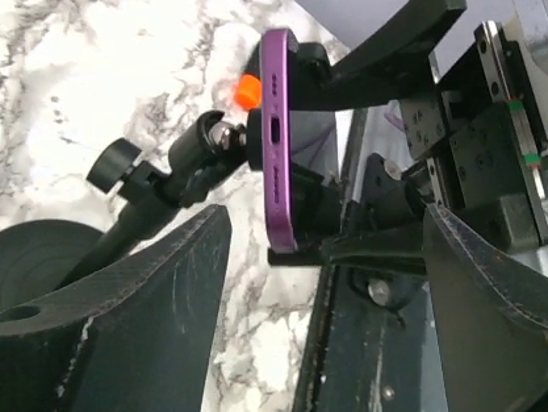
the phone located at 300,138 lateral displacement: 1.1 cm to the left
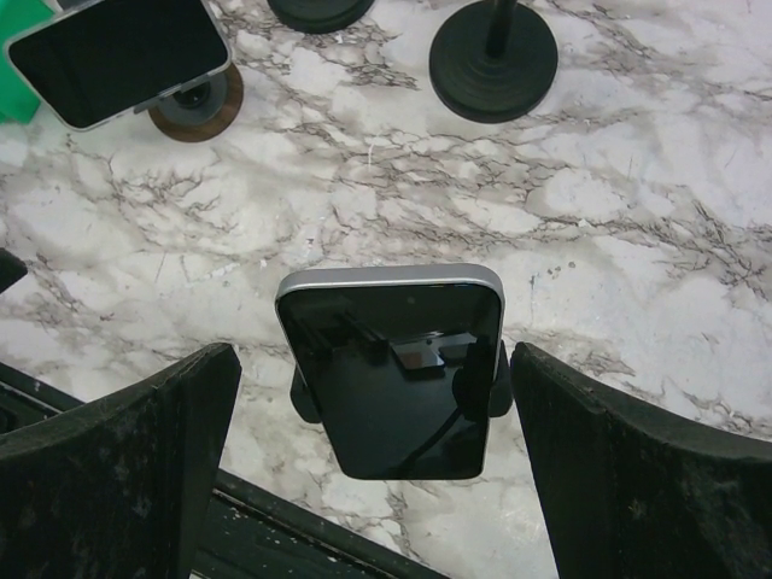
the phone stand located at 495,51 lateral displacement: 9.7 cm to the right
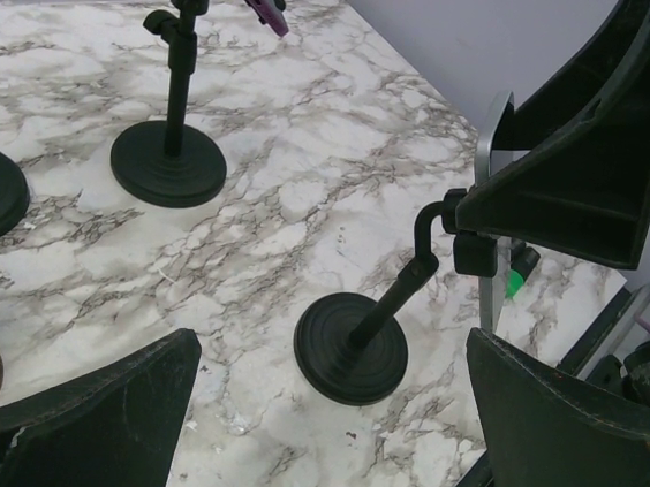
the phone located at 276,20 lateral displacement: 4.5 cm to the left
